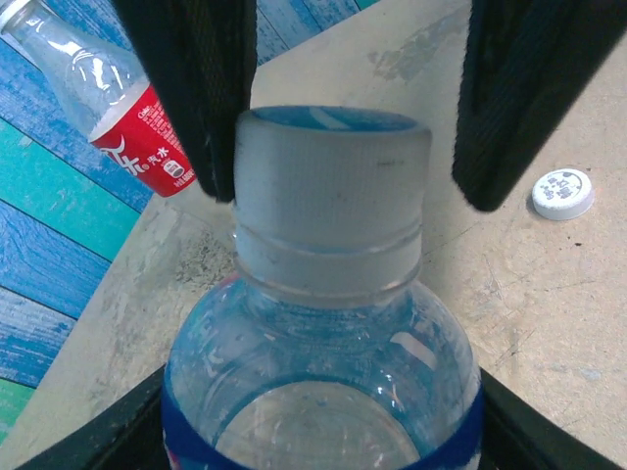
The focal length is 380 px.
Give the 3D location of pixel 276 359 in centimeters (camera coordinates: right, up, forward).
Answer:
(-0.7, -2.2, 6.7)

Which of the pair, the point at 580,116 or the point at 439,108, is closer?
the point at 580,116

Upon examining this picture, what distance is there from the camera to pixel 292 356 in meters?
0.07

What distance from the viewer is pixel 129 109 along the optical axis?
24.6cm

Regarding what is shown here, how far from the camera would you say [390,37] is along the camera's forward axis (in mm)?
476

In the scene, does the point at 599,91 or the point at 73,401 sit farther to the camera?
the point at 73,401

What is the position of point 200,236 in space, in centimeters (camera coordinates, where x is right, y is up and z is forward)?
(-13.8, -0.1, 45.9)

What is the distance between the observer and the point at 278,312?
7.0 cm

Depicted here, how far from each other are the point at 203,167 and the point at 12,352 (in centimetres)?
58.2

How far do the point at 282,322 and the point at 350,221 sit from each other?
24mm

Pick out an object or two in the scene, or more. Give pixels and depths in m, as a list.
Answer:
- small bottle (323, 333): 0.067 m

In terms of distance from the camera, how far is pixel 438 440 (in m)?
0.07

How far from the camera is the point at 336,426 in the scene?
6.2 centimetres

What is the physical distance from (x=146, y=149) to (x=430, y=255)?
0.676ft

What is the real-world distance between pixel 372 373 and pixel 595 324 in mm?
169

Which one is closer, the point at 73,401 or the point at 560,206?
the point at 560,206

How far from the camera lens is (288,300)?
0.218 ft

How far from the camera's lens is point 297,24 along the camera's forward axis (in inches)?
27.30
